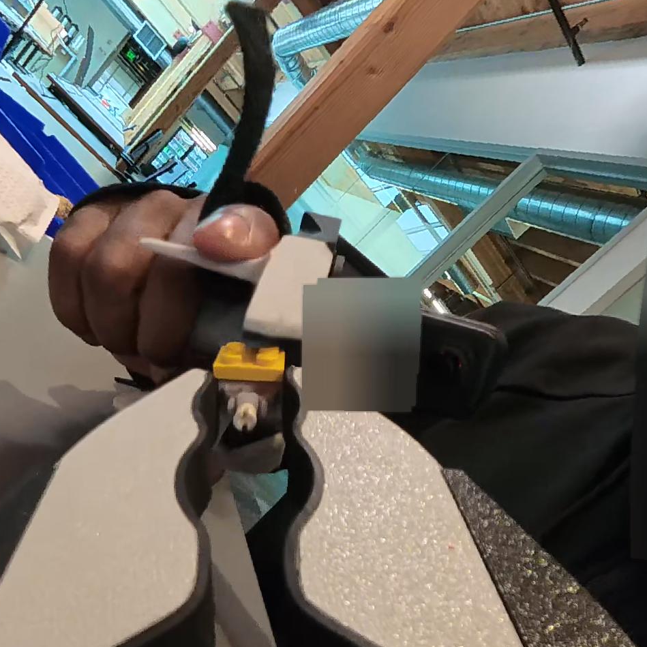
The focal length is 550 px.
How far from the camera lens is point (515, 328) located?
440 mm

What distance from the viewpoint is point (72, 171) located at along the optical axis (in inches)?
35.86

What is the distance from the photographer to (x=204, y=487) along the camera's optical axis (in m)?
0.10

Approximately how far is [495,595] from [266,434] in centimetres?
7.4

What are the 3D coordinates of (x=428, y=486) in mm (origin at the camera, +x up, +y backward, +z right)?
(-28, -90, 17)

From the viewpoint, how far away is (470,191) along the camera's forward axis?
14.773 feet

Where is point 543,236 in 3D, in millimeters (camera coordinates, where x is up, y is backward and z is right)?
(607, -4810, 1687)

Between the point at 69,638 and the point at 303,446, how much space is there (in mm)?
51

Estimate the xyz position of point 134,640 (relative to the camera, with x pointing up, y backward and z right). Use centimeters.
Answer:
(-3.8, -5.8, -2.2)

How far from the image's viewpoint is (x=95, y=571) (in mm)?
66

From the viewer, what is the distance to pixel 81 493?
8.0cm

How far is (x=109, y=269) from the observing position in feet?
0.66

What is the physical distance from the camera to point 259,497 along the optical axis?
1.728 ft

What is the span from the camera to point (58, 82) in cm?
417.0
